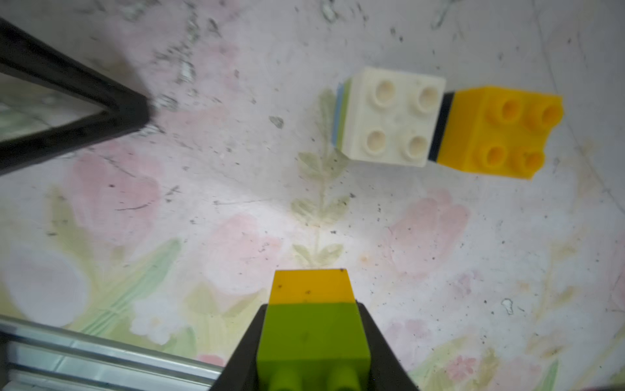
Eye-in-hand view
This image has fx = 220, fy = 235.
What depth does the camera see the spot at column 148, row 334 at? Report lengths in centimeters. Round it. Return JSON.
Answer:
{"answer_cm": 18}
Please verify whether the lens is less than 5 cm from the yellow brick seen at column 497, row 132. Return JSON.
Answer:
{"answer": false}
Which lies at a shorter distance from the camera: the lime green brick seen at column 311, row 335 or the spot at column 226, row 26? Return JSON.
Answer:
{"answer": "lime green brick seen at column 311, row 335"}
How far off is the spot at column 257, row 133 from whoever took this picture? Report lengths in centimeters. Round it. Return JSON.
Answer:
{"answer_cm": 14}
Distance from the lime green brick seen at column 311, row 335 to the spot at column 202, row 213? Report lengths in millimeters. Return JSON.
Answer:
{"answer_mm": 117}
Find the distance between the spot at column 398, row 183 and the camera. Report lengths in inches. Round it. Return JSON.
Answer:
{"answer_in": 6}
